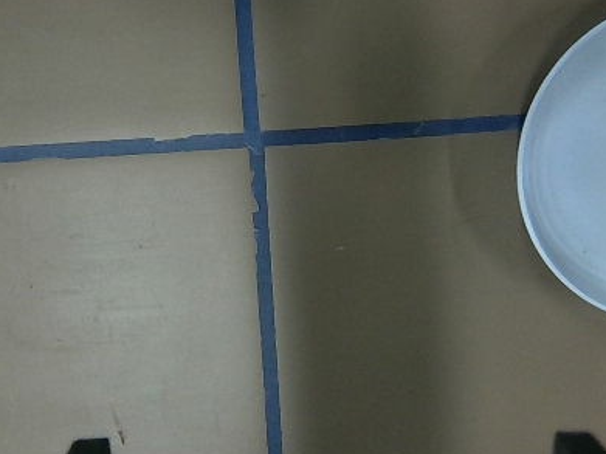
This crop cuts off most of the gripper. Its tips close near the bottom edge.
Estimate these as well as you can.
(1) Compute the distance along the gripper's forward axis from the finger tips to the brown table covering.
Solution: 31 cm forward.
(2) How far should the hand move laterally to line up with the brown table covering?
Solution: About 14 cm left.
